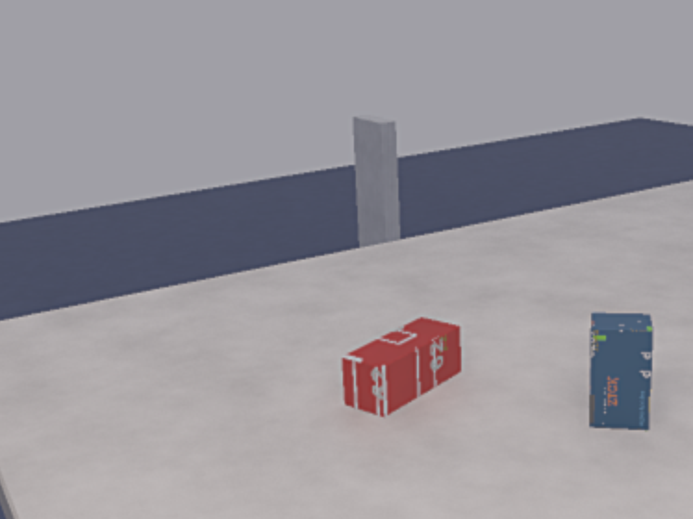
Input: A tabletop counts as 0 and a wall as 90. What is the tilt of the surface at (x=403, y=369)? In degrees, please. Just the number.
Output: 89
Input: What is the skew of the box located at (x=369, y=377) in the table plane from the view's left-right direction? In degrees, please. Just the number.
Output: 50
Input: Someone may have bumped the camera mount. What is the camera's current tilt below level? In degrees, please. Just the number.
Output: 17
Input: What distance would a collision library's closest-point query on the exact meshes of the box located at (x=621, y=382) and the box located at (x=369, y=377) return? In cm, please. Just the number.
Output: 9.0
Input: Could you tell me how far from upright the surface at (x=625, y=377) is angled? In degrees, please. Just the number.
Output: 0
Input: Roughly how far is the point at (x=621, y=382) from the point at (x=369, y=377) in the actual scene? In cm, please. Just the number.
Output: 14.2
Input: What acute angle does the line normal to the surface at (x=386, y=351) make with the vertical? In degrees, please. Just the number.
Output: 1
